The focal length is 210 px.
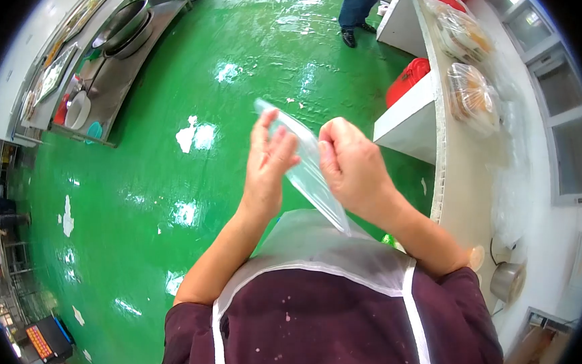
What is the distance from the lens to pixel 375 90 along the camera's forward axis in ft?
5.227

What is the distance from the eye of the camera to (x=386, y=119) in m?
1.168

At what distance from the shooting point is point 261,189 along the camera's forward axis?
21.3 cm

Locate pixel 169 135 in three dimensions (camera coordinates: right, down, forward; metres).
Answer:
(-0.954, -0.386, 1.400)

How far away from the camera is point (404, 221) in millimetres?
197

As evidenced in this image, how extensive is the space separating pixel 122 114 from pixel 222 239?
190.3 centimetres

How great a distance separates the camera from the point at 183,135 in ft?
4.534

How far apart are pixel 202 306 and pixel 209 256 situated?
7.7 cm

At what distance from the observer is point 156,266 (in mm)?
1283

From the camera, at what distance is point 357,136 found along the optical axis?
197 millimetres

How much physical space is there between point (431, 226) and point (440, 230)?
1.8cm

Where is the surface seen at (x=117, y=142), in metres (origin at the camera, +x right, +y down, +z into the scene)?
(-1.572, -0.402, 1.366)

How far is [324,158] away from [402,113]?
100.2cm

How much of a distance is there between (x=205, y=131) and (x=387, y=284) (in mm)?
1489

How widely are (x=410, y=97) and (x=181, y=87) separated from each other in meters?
1.665

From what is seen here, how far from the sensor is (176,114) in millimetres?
1397

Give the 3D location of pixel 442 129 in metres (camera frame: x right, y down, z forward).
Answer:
(0.558, -0.207, 0.596)

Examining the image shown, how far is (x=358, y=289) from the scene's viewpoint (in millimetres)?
177
